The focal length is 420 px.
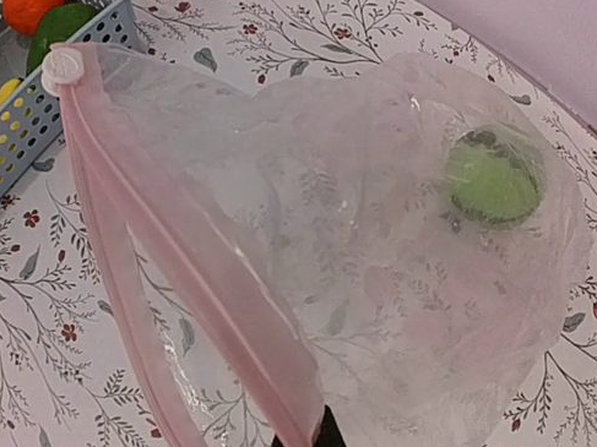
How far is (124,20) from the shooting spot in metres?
0.299

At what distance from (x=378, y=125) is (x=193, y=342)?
0.744 feet

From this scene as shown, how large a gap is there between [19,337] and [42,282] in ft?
0.167

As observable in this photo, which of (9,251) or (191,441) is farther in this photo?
(9,251)

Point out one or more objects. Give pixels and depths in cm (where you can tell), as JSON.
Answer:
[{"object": "zip-top bag", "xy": [374, 283], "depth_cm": 30.5}, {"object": "round green food", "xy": [495, 175], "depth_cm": 32.6}, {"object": "pink zipper", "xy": [190, 271]}, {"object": "white slider", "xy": [63, 69]}]

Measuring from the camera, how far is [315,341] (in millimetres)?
292

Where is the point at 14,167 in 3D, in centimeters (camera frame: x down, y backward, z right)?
(-4.5, -29.6, -24.1)

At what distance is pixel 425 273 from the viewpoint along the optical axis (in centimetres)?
30.8

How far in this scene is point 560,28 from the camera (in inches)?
12.72

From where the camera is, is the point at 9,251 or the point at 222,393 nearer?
the point at 222,393

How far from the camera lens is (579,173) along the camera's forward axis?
13.60 inches

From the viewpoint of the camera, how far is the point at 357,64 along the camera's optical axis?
1.198 feet

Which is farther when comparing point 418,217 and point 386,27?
point 386,27

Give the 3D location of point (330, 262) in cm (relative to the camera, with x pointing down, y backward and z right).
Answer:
(2.9, -30.9, 2.4)

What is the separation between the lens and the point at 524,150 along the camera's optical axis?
13.37 inches

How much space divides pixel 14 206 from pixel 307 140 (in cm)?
26.5

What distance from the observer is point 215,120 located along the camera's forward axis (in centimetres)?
34.0

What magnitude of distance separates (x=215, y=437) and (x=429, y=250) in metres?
0.213
